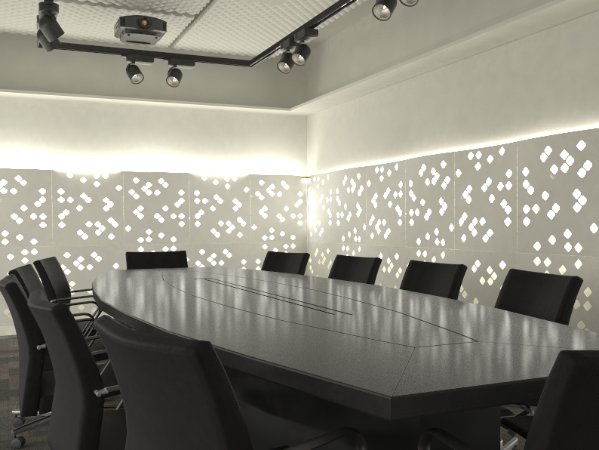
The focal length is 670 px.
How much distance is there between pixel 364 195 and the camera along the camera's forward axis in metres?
5.60

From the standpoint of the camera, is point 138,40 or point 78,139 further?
point 78,139

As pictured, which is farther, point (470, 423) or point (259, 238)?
point (259, 238)

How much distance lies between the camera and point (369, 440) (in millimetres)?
1577

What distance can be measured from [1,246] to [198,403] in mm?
5031

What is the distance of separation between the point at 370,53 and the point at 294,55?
180 centimetres

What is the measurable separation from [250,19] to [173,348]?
14.5 ft

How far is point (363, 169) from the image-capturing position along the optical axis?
560 cm

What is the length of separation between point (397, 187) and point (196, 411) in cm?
418

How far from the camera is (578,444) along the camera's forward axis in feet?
3.25

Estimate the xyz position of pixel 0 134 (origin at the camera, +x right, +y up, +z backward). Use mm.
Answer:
(-2523, 765, -5667)

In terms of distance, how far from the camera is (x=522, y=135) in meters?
3.99

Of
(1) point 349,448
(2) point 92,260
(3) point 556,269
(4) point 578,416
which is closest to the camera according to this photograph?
(4) point 578,416

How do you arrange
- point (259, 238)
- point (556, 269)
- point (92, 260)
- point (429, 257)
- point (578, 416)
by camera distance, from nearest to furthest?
point (578, 416), point (556, 269), point (429, 257), point (92, 260), point (259, 238)

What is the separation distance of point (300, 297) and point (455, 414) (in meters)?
1.11

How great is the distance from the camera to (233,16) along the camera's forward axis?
5.08m

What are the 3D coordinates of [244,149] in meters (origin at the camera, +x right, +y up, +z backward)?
(-0.53, 0.74, -6.54)

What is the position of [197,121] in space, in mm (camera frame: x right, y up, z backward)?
(-965, 971, -6354)

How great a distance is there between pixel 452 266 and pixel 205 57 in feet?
8.34

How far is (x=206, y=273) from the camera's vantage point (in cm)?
381

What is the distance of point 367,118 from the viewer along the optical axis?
18.6 ft

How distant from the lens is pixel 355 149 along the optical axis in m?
5.88
